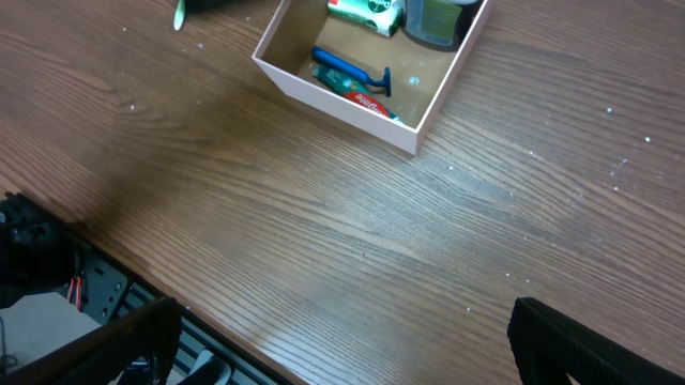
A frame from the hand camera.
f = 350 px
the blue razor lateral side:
left
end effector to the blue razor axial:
39cm
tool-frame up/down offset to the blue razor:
5cm up
